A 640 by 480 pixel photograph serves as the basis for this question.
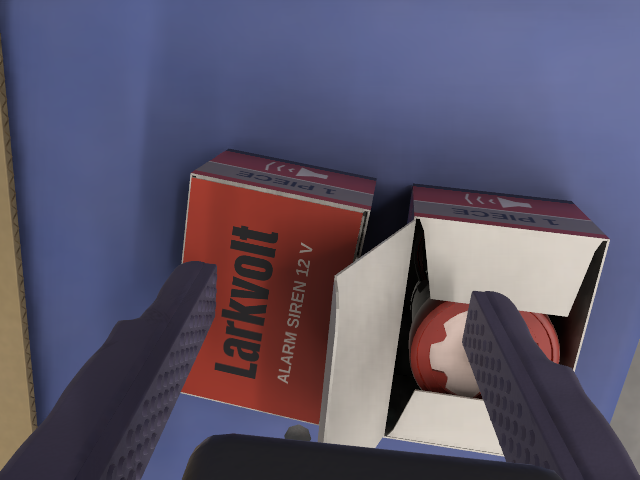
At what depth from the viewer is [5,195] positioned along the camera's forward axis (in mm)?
253

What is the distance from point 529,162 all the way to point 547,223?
0.039 metres

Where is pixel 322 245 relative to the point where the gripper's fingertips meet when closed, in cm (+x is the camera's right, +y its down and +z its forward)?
(-0.5, -1.6, 3.2)

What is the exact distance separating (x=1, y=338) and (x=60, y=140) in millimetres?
100

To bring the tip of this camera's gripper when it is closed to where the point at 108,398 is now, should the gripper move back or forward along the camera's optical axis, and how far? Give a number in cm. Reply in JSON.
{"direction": "back", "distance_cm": 6.6}

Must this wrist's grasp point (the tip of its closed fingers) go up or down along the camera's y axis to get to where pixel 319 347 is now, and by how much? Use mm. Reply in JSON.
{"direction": "down", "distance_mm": 21}

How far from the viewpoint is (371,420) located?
20.1cm

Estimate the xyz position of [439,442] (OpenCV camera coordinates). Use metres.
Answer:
(0.045, 0.075, 0.220)

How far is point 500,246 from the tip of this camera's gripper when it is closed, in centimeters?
6.0

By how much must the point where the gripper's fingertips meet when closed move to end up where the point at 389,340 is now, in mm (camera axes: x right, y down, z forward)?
(17, 16, 31)

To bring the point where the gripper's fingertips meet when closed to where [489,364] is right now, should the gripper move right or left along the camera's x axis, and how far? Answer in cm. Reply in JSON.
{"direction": "right", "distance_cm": 3.4}

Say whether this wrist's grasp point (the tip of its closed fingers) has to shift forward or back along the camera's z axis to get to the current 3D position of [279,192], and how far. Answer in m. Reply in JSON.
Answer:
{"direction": "forward", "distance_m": 0.029}

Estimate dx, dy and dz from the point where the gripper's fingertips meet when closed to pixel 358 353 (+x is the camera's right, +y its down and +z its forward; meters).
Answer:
(0.005, 0.015, 0.004)

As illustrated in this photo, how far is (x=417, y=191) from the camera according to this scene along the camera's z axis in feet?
0.734

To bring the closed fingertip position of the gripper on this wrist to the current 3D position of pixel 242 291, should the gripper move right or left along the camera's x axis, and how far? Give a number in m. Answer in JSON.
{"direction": "left", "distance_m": 0.034}

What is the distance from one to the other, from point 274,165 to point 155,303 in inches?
3.97

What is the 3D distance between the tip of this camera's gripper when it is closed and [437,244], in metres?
0.045

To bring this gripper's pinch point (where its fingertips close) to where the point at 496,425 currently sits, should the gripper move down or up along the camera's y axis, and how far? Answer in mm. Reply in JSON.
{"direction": "down", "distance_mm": 23}

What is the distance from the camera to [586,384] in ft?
0.833

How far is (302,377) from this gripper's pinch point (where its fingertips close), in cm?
6.1
